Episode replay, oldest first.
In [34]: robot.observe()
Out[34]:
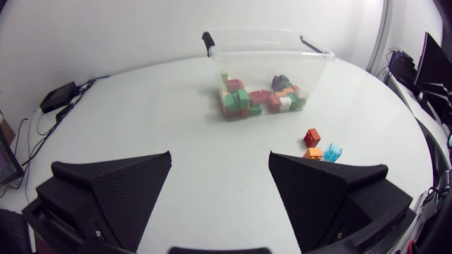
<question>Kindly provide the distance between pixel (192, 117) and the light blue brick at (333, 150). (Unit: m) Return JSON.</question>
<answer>{"estimate_m": 0.338}</answer>
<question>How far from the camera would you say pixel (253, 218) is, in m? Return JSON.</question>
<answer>{"estimate_m": 0.219}</answer>
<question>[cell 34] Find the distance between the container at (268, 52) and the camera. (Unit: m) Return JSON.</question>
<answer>{"estimate_m": 0.249}</answer>
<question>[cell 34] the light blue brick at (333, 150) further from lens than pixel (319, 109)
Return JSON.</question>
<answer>{"estimate": false}</answer>
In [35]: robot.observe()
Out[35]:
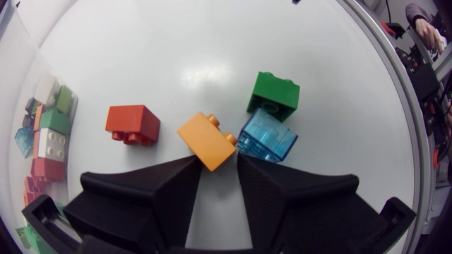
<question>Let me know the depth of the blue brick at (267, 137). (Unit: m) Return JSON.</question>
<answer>{"estimate_m": 0.091}</answer>
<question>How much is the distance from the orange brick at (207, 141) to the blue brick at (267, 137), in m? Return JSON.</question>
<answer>{"estimate_m": 0.035}</answer>
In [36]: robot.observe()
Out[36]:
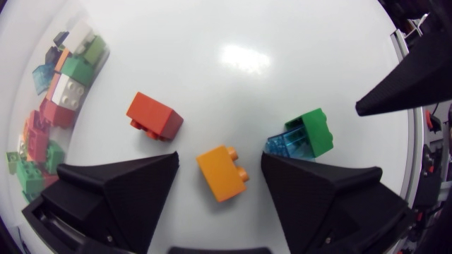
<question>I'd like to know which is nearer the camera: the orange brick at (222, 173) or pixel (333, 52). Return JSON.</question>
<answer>{"estimate": "orange brick at (222, 173)"}</answer>
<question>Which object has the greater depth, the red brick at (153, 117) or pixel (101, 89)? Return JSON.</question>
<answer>{"estimate": "pixel (101, 89)"}</answer>
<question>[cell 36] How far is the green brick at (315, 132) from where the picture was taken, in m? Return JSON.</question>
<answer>{"estimate_m": 0.095}</answer>
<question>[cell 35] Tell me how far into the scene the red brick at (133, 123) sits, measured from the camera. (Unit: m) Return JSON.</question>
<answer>{"estimate_m": 0.093}</answer>
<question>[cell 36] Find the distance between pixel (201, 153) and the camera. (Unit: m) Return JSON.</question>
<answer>{"estimate_m": 0.123}</answer>
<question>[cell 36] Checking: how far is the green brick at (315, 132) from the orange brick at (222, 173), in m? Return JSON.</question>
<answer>{"estimate_m": 0.067}</answer>
